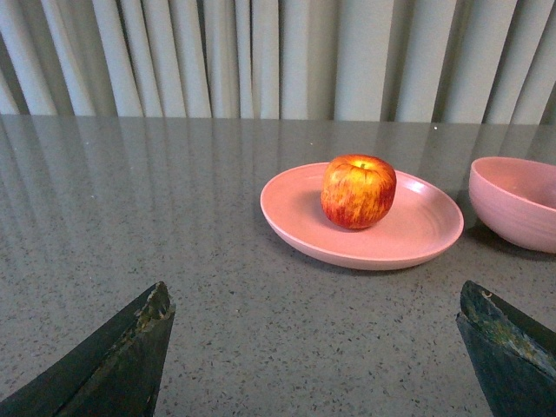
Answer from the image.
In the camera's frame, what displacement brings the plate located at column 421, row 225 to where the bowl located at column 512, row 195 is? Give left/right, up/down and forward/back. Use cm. right: 4.7, up: 2.6 and back: 6.7
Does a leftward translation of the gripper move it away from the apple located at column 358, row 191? Yes
